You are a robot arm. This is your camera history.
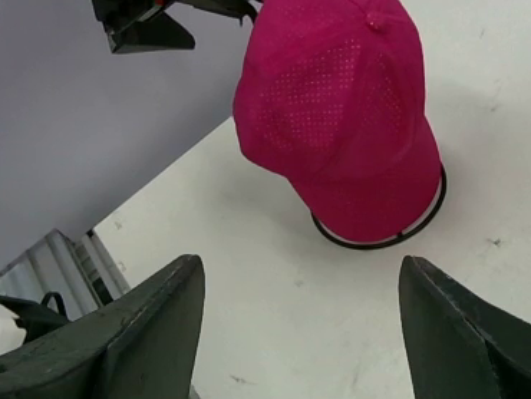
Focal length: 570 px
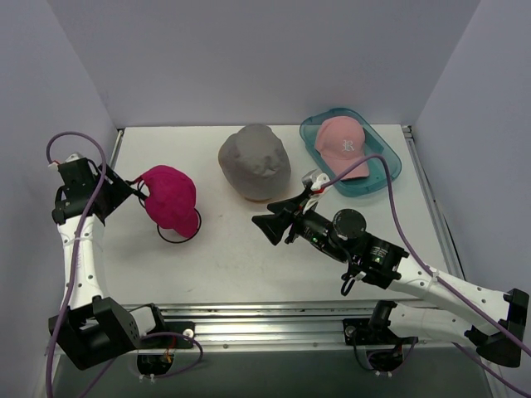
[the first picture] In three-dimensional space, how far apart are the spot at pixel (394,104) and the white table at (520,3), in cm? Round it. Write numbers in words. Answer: Thirty-seven centimetres.
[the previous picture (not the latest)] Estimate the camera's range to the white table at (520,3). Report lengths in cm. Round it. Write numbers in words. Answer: Sixty-seven centimetres.
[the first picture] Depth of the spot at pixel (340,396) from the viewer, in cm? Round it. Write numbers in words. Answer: Forty-six centimetres.
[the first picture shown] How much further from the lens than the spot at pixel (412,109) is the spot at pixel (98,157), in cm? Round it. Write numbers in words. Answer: Thirty-one centimetres.
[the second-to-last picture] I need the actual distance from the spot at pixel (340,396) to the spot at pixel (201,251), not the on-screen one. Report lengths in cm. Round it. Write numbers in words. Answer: Twenty-four centimetres.
